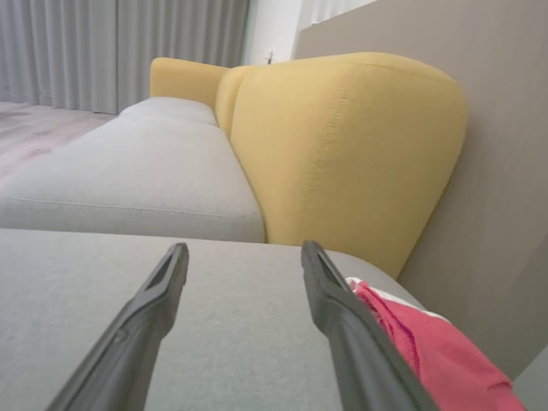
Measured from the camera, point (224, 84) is 204.5 centimeters away.
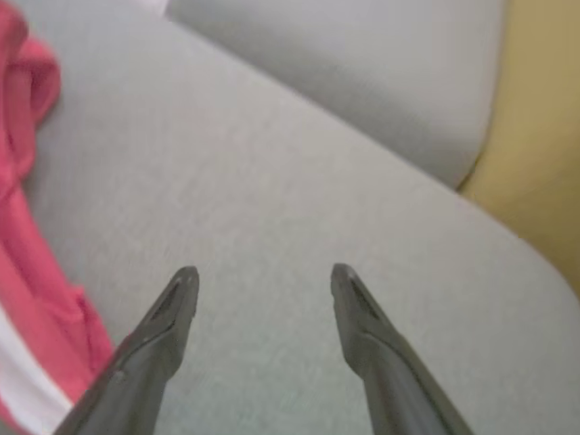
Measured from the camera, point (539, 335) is 36.1 centimeters away.
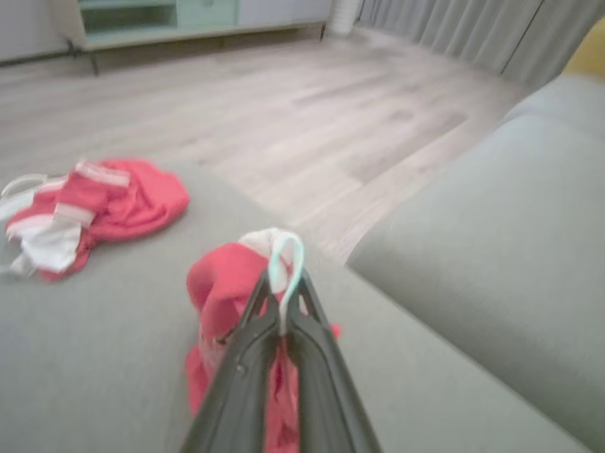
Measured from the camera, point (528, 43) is 290.5 centimeters away.
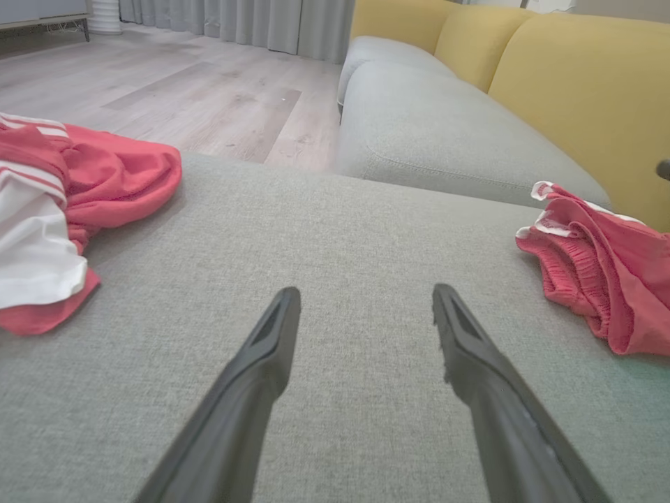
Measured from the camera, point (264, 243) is 28.0 centimeters away.
